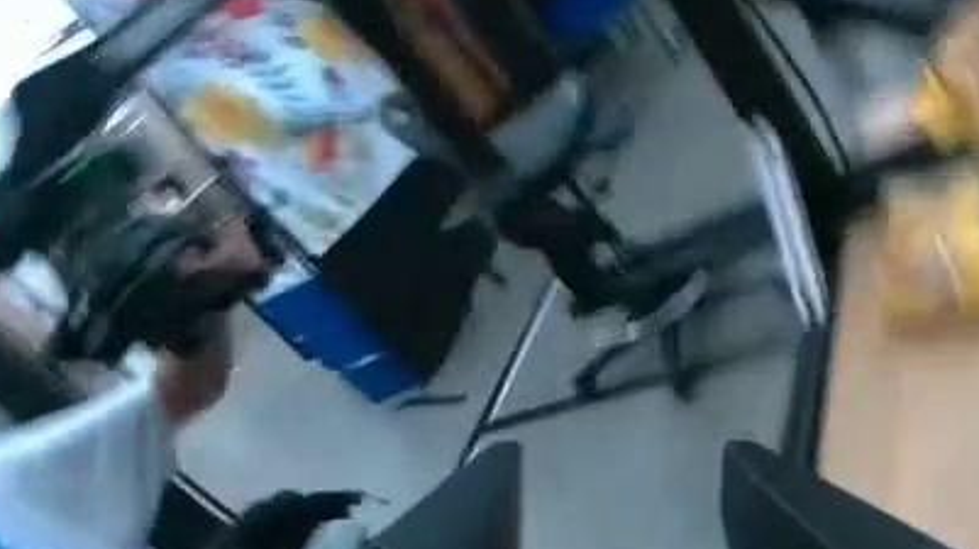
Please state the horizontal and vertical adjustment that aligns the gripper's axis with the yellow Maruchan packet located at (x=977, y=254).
243 mm right; 62 mm down

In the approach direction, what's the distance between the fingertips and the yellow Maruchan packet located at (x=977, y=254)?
365 mm

